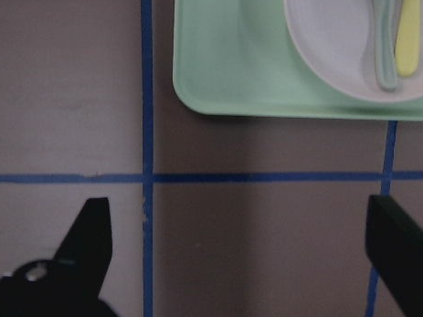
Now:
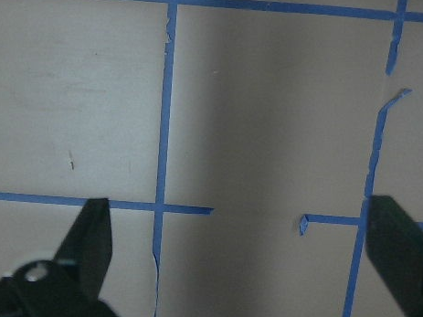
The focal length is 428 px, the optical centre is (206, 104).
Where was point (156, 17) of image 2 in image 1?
[131, 198]
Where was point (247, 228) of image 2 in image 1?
out of view
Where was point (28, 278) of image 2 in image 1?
on the gripper
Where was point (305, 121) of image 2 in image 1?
[295, 283]
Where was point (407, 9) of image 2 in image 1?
[394, 169]
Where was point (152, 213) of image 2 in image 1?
out of view
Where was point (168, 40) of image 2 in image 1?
[145, 218]
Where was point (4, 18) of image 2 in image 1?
out of view
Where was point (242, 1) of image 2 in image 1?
[222, 175]
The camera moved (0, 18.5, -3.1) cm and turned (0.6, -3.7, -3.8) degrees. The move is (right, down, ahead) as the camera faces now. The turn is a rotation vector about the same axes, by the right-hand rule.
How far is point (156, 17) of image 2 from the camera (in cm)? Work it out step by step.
Match in image 1: (131, 198)
Lens distortion: small
Corrected for the turn = (131, 198) rotated by (-0.6, 3.7, 3.8) degrees = (153, 198)
Parallax in y = 198 - 17 = 181 px
Pixels from centre = 198 - 104 = 94 px
Depth = (focal length * move down - pixels from centre * move ahead) / parallax = (428 * 18.5 - 94 * (-3.1)) / 181 = (7918 - (-291.4)) / 181 = 8209.4 / 181 = 45.4 cm
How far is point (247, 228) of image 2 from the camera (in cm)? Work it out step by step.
Match in image 1: out of view, so can't triangulate
Depth: about 50.7 cm
